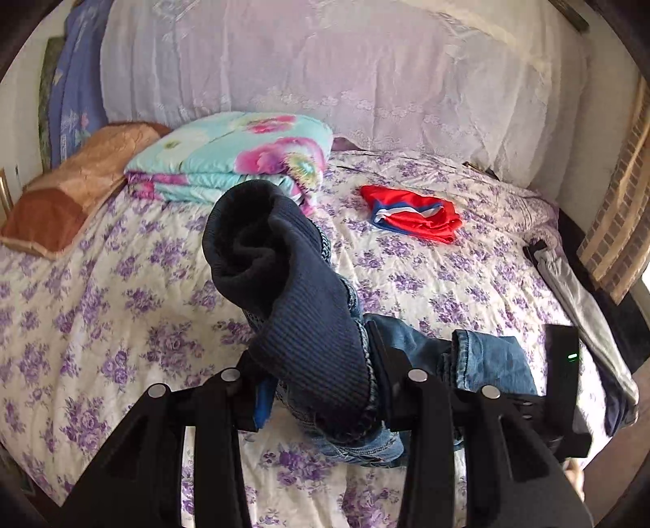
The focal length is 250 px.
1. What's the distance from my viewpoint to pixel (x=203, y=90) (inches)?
approx. 23.2 inches
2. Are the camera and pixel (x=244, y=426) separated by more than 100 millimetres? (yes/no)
no
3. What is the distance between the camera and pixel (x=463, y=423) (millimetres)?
approx. 64 millimetres
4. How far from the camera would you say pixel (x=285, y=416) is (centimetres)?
approx. 20.6 centimetres
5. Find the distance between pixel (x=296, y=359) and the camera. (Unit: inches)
approx. 2.9 inches
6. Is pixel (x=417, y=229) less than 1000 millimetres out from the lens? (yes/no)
yes
